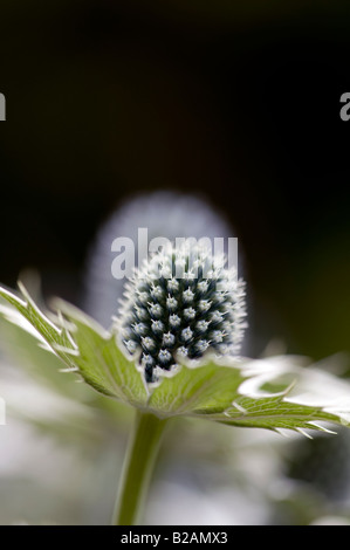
**Question:** i need the depth for the spiky flower cone near 182,309
No need to be exact.
**Answer:** 15 centimetres

**Question:** How far does the camera sit from the green stem near 138,468? No need to be exact.
**Answer:** 15 centimetres

**Question:** So how far away from us is the point at 230,324 in this picture? No need to be exact.
**Answer:** 16 centimetres

**Question:** What's the depth to the point at 199,289? No need to be exact.
**Answer:** 16 centimetres

**Question:** From where the camera sits, does the point at 270,452 lie nearer than the point at 171,282? Reply YES or NO.
**Answer:** NO

**Question:** Q: distance between the spiky flower cone near 182,309 and the green stem near 138,468? No need to be exact.
**Answer:** 3 centimetres

**Question:** Measure the straight-line distance from the point at 199,289 to the point at 270,452. No need to be exact.
**Answer:** 5 centimetres

